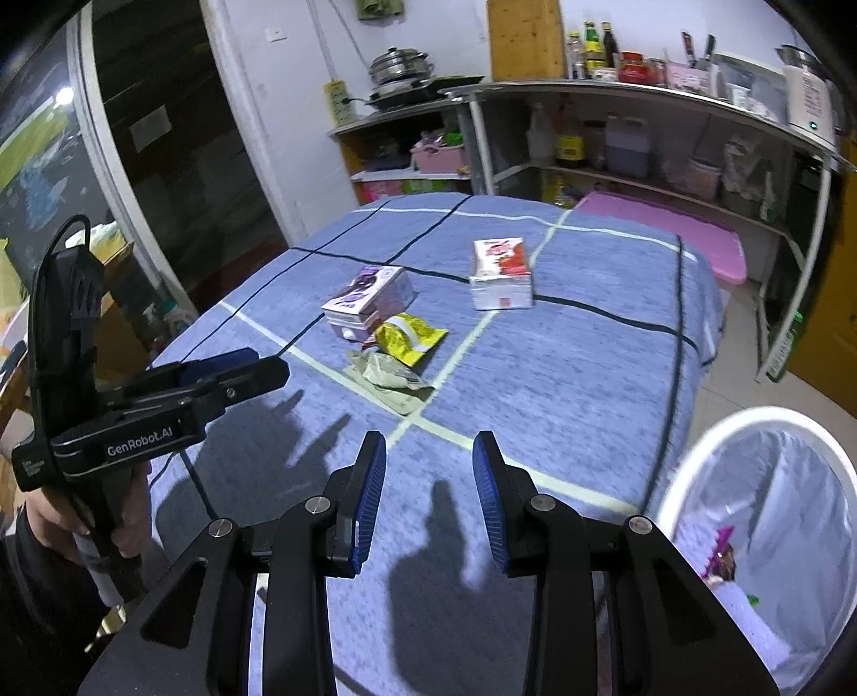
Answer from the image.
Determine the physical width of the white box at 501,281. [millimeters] Just about 50 millimeters.
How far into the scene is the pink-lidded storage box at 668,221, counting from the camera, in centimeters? Depth: 70.7 centimeters.
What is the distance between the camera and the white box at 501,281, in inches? 10.3 inches.
